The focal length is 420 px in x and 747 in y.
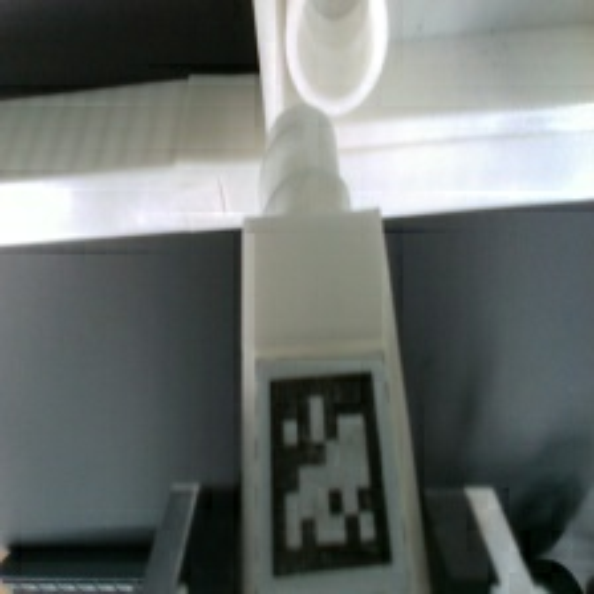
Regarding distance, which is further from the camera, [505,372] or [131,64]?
[505,372]

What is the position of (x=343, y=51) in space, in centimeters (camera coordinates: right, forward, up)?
(1.5, 15.0, 4.8)

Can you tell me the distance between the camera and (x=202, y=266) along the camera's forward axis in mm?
233

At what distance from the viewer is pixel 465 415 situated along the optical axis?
302 mm

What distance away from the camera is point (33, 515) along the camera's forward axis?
1.328ft

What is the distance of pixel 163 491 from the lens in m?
0.37

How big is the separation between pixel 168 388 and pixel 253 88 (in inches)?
6.48

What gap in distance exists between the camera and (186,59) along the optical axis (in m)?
0.17

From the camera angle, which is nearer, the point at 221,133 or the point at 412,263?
the point at 221,133

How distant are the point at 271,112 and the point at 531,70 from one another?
95 millimetres

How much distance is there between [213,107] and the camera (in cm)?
17.0

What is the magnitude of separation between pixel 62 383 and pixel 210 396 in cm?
10.2

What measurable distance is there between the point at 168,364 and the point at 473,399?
0.684 ft

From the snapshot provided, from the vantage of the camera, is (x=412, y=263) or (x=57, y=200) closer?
(x=57, y=200)

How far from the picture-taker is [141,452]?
0.34m

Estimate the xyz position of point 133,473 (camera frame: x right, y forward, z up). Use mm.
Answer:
(-142, 356, -86)

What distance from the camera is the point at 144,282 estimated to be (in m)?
0.24
